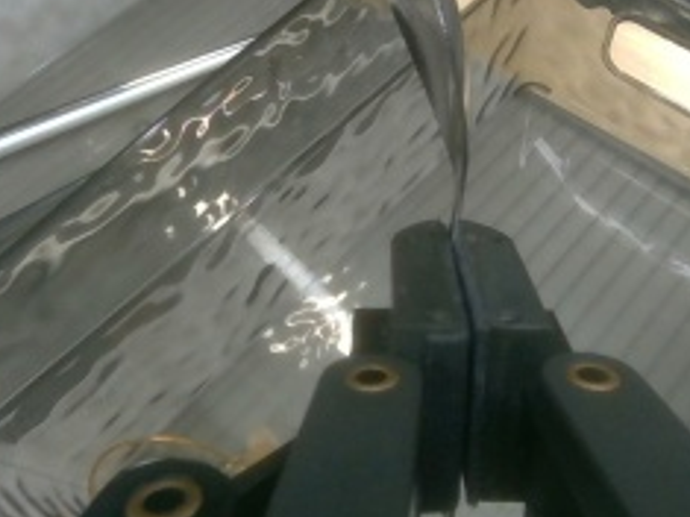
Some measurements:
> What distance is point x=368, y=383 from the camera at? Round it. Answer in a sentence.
The distance between the lens and point x=368, y=383 is 3 inches.
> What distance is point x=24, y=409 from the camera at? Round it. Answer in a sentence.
The distance between the lens and point x=24, y=409 is 7 inches.
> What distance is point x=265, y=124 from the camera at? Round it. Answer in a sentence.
The distance between the lens and point x=265, y=124 is 10 inches.
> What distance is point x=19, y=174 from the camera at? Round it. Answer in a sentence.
The distance between the lens and point x=19, y=174 is 12 inches.
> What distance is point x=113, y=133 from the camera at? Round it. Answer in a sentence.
The distance between the lens and point x=113, y=133 is 12 inches.
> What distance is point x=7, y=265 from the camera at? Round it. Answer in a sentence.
The distance between the lens and point x=7, y=265 is 8 inches.
